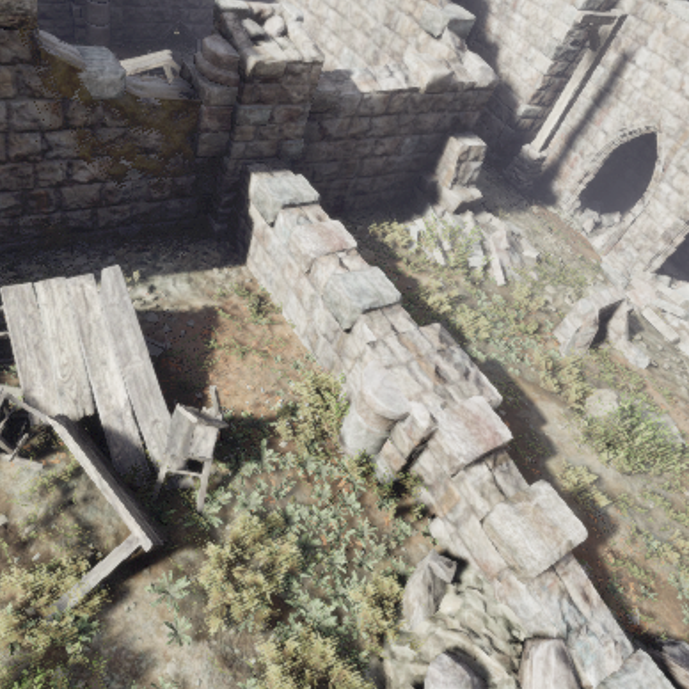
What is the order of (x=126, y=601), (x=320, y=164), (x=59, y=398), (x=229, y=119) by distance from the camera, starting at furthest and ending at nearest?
(x=320, y=164), (x=229, y=119), (x=59, y=398), (x=126, y=601)

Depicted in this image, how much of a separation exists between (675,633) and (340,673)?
415 cm

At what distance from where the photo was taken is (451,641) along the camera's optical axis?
6.14 metres

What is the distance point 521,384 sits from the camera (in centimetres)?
966

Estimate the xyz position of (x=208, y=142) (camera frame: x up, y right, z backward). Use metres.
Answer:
(3.22, -2.17, -8.54)

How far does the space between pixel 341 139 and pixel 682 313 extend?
8319 mm

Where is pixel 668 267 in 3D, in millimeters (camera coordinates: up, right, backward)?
(2146, 8462, -15501)

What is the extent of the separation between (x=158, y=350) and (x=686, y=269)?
15293mm

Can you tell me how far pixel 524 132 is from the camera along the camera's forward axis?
52.1 ft

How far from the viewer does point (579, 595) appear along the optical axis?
21.0ft

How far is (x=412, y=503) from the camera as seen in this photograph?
24.0ft

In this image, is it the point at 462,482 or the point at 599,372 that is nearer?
the point at 462,482

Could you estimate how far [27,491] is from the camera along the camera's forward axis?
19.9 feet

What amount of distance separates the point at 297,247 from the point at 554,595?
204 inches

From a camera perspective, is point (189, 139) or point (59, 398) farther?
point (189, 139)

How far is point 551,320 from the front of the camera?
36.9 feet

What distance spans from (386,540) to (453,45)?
9432 mm

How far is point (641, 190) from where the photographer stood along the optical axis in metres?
17.3

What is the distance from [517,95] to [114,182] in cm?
1166

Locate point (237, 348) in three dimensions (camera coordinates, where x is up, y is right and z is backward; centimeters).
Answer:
(-2, -162, -838)

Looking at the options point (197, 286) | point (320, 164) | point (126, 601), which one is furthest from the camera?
point (320, 164)

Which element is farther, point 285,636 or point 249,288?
point 249,288

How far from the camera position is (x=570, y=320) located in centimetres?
1049
